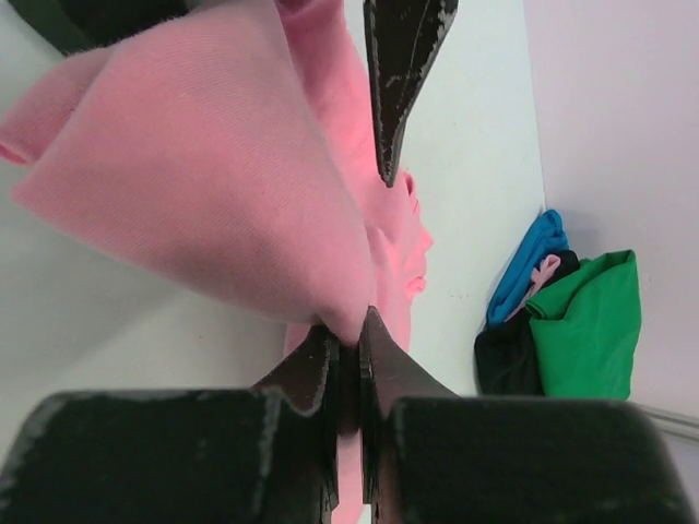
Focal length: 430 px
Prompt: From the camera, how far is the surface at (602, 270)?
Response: 51.0 cm from the camera.

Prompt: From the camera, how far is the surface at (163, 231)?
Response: 11.1 cm from the camera.

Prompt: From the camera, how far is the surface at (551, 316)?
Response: 44.3 cm from the camera.

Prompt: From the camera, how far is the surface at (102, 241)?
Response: 10.9 cm from the camera.

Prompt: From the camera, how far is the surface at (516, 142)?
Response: 51.7 cm from the camera.

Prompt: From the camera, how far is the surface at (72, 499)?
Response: 3.0 cm from the camera.

